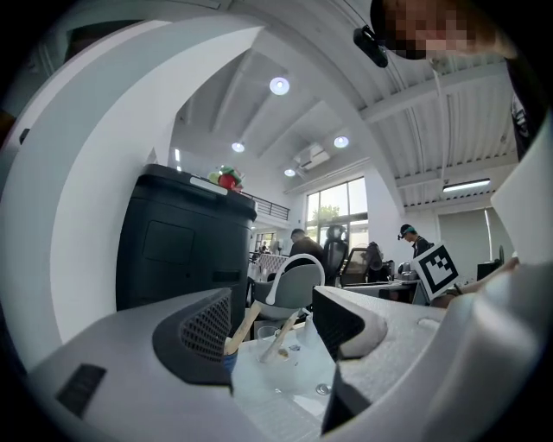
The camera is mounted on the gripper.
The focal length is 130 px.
Of pixel 326,171 and the toothbrush near 243,326, the more remote from the camera is pixel 326,171.
From the camera's viewpoint, the farther of pixel 287,281 and pixel 284,201 is pixel 284,201.
Seen from the camera, pixel 333,217 lies at a depth of 5.78 metres.
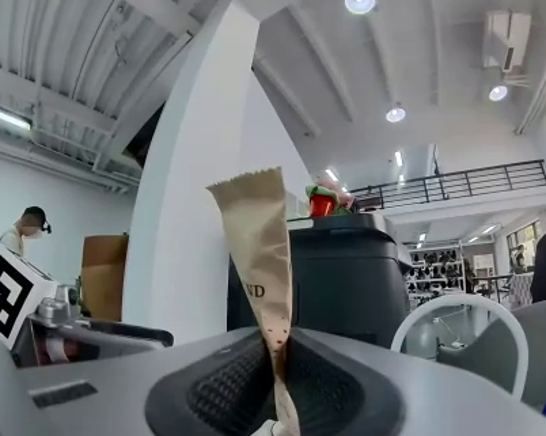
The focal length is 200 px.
Of the brown wrapper near 261,276 and pixel 264,35, the more remote from the camera is pixel 264,35.
From the camera's viewpoint, the farther of pixel 329,387 and pixel 419,216 is pixel 419,216.
Seen from the camera, pixel 159,93 lies at a depth of 1.61 metres.
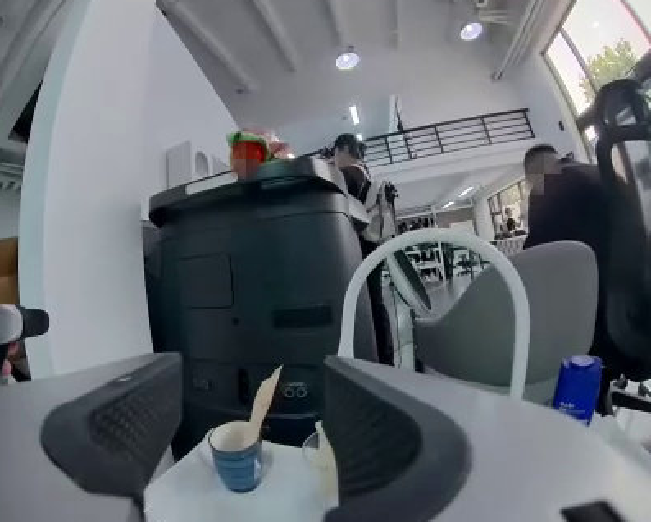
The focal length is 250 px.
Of the cup near 236,455 and pixel 266,20, the more remote from the camera is pixel 266,20.
From the camera's viewpoint, the farther of pixel 250,117 and pixel 251,45 is pixel 250,117.
Seen from the camera, pixel 246,69 lies at a depth of 4.69 metres.
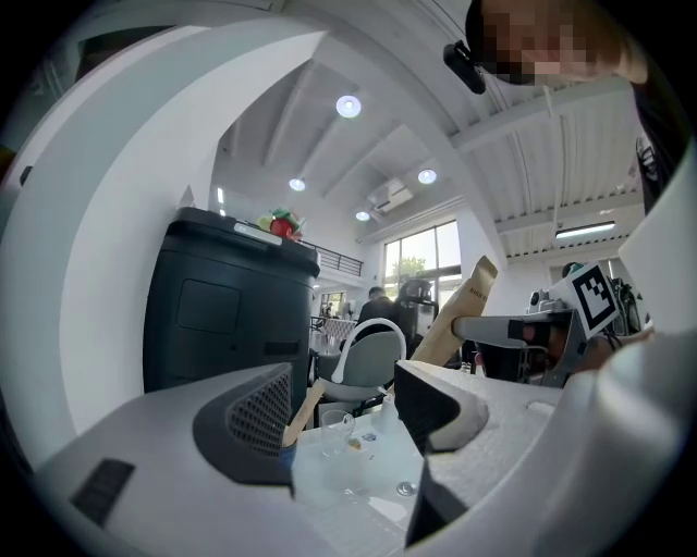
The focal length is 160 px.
Of pixel 315,127 and pixel 387,283, the more remote from the camera is pixel 387,283.
From the camera's viewpoint, the farther of pixel 406,192 and pixel 269,254 is pixel 406,192.
Seen from the camera, pixel 333,135 lies at a depth of 3.72 metres.
